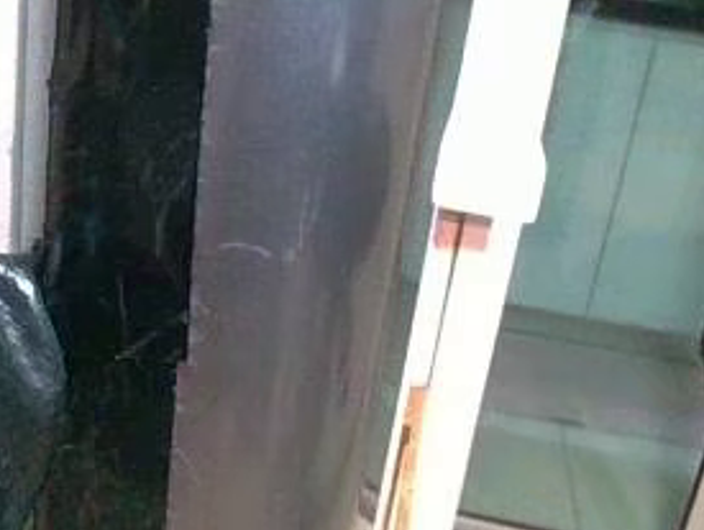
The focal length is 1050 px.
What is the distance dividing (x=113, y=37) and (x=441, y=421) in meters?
0.66

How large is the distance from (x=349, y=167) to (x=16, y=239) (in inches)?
1.33

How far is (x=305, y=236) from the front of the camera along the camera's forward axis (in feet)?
0.33

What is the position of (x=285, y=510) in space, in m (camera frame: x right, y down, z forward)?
(-0.007, 0.027, 0.115)

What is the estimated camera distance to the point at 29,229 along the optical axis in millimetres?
95

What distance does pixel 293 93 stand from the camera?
0.09 metres

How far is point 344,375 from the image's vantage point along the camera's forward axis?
0.12 meters

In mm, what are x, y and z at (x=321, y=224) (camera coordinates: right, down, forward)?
(-3, -4, 103)

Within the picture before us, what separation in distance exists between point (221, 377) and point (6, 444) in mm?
21

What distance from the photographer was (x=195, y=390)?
9.7 cm

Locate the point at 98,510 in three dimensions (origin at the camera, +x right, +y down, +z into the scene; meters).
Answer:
(-0.025, 0.024, 0.102)

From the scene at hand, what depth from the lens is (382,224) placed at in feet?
0.40

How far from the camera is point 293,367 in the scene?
10.7cm

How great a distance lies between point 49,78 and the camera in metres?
0.09

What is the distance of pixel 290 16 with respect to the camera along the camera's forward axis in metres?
0.09

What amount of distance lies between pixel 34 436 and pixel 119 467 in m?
0.01
